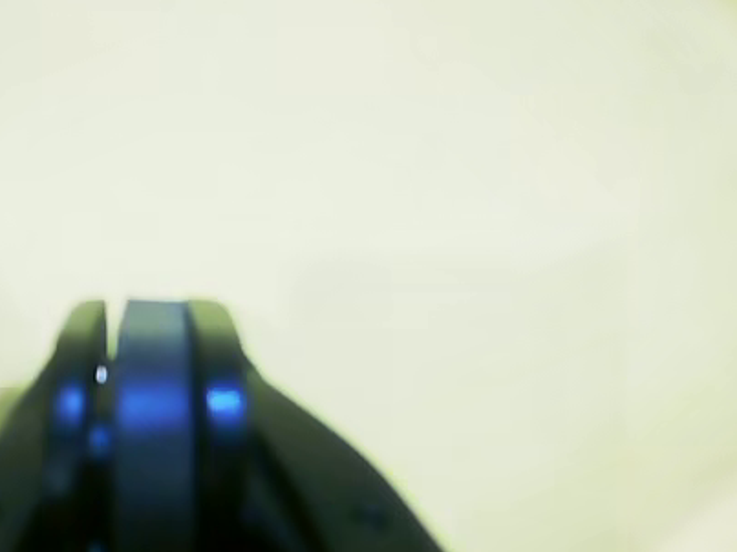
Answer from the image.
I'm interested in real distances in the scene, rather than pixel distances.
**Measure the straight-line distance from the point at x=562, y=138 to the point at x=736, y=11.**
Roughly 2.9 centimetres.

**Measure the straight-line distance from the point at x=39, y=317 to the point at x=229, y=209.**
Roughly 2.8 centimetres.

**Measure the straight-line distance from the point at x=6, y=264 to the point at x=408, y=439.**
Roughly 5.6 centimetres.

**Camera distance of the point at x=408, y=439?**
Maybe 13.2 centimetres.

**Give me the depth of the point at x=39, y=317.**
12.0 centimetres.

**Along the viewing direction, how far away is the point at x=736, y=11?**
Looks like 14.9 centimetres.

